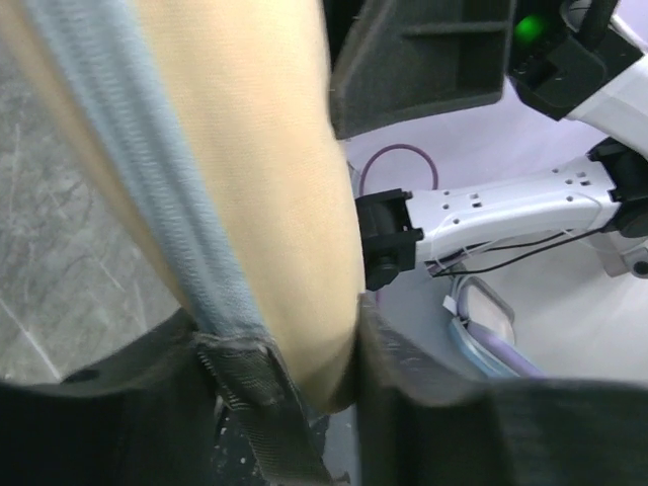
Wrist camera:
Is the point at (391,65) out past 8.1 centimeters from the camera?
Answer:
yes
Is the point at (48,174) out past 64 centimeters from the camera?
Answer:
no
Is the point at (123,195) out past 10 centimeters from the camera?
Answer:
no
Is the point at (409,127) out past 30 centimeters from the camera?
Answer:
yes
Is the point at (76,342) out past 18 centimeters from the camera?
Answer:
yes
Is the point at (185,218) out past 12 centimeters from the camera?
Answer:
no
